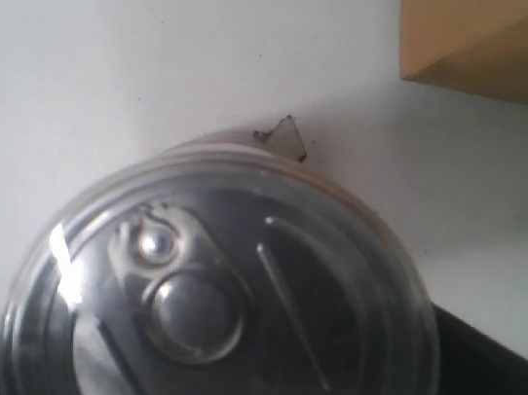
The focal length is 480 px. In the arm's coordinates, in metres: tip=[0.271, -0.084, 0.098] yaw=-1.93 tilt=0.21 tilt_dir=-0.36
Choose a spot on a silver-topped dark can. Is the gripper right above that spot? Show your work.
Silver-topped dark can: at (217, 322)
Going straight down, the gripper lands at: (221, 339)
Offset right in the picture ≈ -0.001 m
Offset up in the picture ≈ 0.018 m
Picture right, in the arm's axes = (cos(yaw), sin(yaw)) = (cos(-1.93), sin(-1.93)) = (-0.352, -0.936)
Picture up, in the arm's axes = (-sin(yaw), cos(yaw)) = (0.936, -0.352)
Move = offset right × picture right + offset up × picture up = -0.001 × (-0.352, -0.936) + 0.018 × (0.936, -0.352) = (0.017, -0.005) m
Target = tip + move = (0.271, -0.084) + (0.017, -0.005) = (0.288, -0.089) m
Distance to move = √(0.017² + (-0.005)²) = 0.018 m
Lined up (within 0.02 m)? 0.018 < 0.02, so yes
